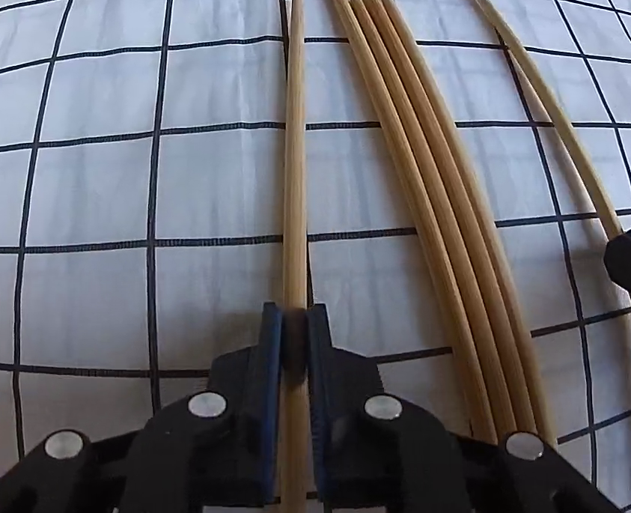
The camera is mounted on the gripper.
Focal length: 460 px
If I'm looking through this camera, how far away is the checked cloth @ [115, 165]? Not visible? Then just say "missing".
14.1 cm
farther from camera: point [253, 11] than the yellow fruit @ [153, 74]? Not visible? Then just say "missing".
missing
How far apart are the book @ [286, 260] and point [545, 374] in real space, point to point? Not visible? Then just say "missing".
missing
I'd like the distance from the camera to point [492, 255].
14.3 cm
